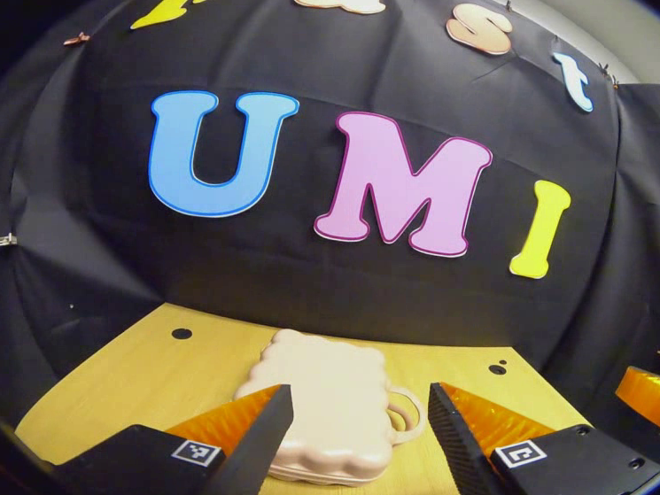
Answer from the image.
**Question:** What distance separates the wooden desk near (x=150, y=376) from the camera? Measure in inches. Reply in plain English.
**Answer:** The distance from the camera to the wooden desk near (x=150, y=376) is 17.9 inches.

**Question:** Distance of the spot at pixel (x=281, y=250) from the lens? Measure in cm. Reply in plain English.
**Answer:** The distance between the lens and the spot at pixel (x=281, y=250) is 63.9 centimeters.

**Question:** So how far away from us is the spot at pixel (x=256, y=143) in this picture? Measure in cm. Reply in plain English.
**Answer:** The spot at pixel (x=256, y=143) appears at a camera distance of 55.3 centimeters.

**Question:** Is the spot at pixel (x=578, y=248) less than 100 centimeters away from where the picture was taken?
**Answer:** yes

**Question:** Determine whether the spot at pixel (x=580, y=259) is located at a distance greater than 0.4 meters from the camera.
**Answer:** yes

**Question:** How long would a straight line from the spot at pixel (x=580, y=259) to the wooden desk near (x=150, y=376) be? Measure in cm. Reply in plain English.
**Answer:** The distance from the spot at pixel (x=580, y=259) to the wooden desk near (x=150, y=376) is 120.6 centimeters.

